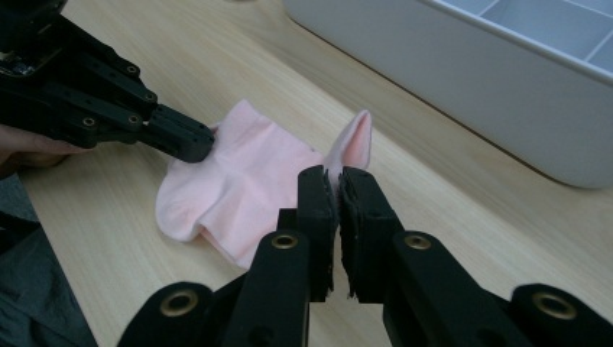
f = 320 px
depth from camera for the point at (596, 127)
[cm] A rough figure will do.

Close to 15 cm.

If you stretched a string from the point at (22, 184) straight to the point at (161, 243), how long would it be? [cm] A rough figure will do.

Approximately 13 cm.

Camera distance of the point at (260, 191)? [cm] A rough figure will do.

About 19 cm.

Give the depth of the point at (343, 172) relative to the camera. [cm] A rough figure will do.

Maybe 10 cm.

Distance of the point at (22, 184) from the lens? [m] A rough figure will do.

The depth is 0.23 m.

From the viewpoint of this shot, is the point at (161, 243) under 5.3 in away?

no

